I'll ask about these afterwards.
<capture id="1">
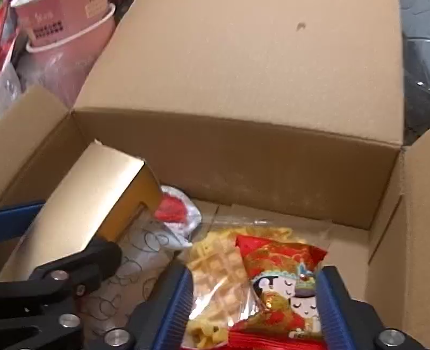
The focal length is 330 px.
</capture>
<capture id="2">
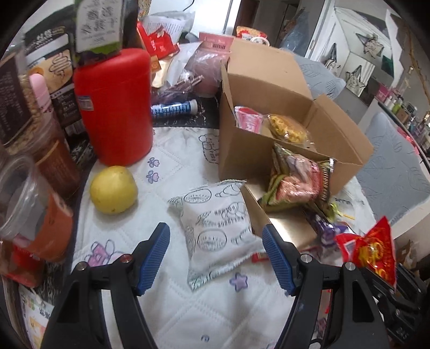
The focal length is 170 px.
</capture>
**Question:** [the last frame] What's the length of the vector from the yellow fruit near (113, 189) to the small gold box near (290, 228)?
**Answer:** 179 mm.

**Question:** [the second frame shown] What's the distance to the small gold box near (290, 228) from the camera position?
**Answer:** 140 mm.

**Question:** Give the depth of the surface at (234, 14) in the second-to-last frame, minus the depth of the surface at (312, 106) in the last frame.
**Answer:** -109 mm.

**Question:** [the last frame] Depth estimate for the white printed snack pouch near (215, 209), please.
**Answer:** 150 mm.

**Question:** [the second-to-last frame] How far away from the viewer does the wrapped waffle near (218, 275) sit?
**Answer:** 190 mm.

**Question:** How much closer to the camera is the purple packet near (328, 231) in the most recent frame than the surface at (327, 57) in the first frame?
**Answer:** 35 mm.

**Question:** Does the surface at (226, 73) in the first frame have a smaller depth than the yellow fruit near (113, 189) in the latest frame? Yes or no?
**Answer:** No.

